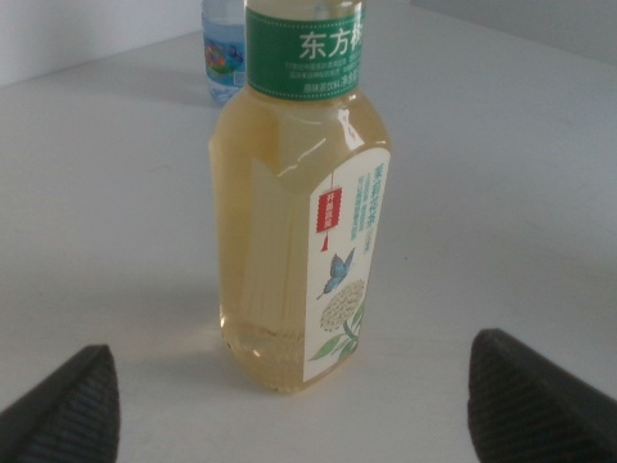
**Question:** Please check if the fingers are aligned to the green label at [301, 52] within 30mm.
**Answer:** Nope

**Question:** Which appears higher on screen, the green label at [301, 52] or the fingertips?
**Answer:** The green label at [301, 52]

